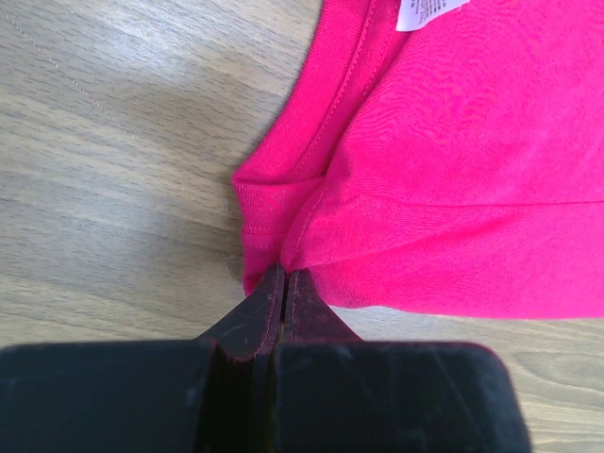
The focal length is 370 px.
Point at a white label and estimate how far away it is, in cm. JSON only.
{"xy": [416, 13], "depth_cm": 13.5}
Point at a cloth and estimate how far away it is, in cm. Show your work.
Position in the image: (427, 170)
Opposite edges: (419, 30), (419, 311)
Apparent size = 311 - 30 = 281 px
True size ≈ 12.6 cm
Depth = focal length · true size / apparent size = 370 · 12.6 / 281 = 16.6 cm
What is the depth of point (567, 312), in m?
0.22
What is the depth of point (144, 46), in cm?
12.2
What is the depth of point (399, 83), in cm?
14.2
